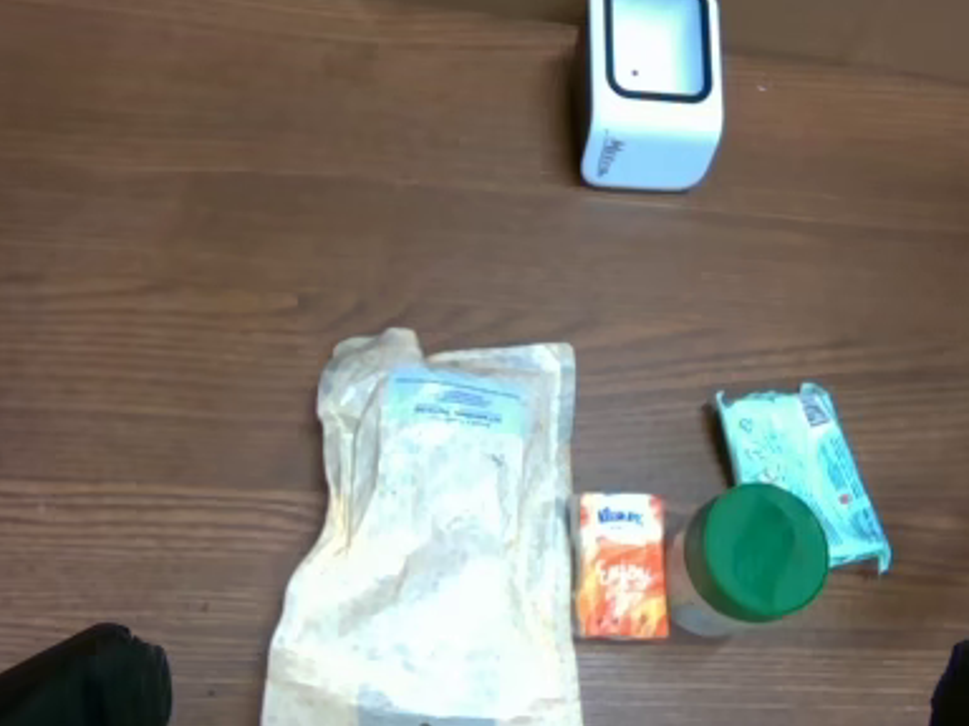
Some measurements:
Nudge the pale pouch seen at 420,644 a little rightward in the picture: are the packet seen at 783,432 and the pale pouch then closer together or further apart?
[1] closer together
[2] further apart
=> 1
Which would be the incorrect pick if the instruction was 'take the one on the right in this view', the pale pouch or the packet seen at 783,432?
[1] the pale pouch
[2] the packet
=> 1
